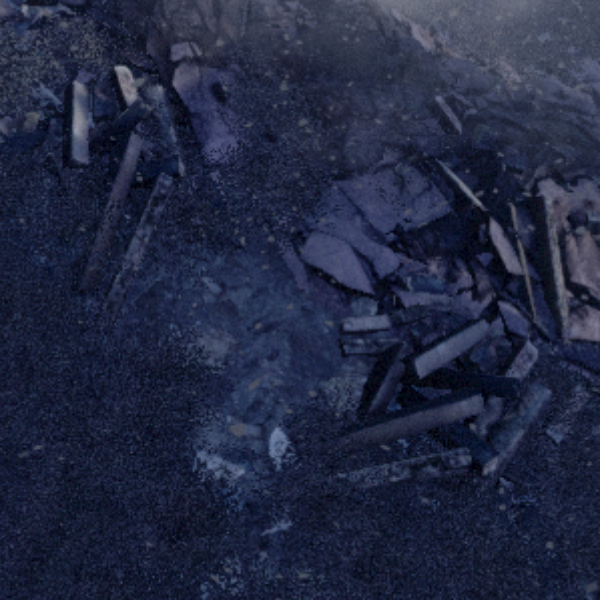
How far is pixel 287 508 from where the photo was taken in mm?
5300

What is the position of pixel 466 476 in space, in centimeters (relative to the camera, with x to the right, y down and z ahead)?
(143, 148, 594)

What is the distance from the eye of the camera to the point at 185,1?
7086 mm

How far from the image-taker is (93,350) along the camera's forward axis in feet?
17.8

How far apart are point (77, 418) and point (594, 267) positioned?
20.8 ft

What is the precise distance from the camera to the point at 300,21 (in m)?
8.06

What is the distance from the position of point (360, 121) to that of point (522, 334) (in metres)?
3.04

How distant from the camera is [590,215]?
8.15 m

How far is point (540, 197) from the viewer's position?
25.6 feet

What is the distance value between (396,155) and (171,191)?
9.58ft

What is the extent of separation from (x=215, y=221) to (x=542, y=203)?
4018mm

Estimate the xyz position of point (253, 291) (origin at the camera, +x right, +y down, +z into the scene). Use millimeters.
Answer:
(-474, -117, 6369)

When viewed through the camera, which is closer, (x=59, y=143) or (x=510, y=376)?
(x=59, y=143)

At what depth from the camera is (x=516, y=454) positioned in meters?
6.55

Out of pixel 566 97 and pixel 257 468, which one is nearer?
pixel 257 468

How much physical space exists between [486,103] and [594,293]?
9.22 ft

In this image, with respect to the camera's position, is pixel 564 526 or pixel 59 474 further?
pixel 564 526

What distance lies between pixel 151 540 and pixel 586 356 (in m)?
5.13

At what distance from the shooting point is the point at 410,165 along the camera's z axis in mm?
7622

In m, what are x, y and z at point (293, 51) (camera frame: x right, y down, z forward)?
(-0.09, -3.18, 7.79)

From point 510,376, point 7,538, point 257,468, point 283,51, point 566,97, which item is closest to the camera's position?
point 7,538

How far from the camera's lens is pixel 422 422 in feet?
19.6

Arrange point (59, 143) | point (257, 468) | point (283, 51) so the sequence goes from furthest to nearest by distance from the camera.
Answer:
point (283, 51)
point (59, 143)
point (257, 468)
